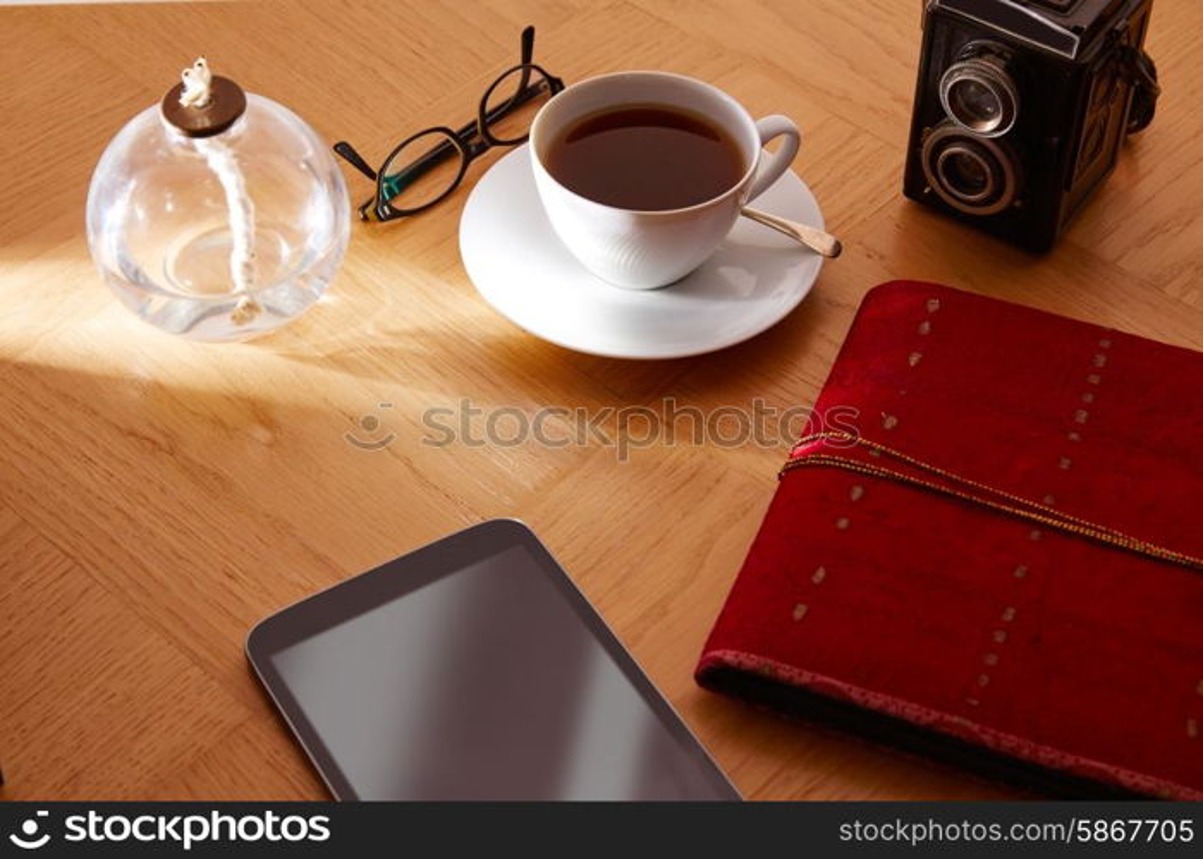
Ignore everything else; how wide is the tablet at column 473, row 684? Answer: ~101 millimetres
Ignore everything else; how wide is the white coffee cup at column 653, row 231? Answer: ~83 millimetres
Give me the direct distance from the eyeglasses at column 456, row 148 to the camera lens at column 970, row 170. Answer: ~221 millimetres
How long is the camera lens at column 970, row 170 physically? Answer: ~44 millimetres
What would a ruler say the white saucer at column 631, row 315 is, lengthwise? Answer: ~139 millimetres
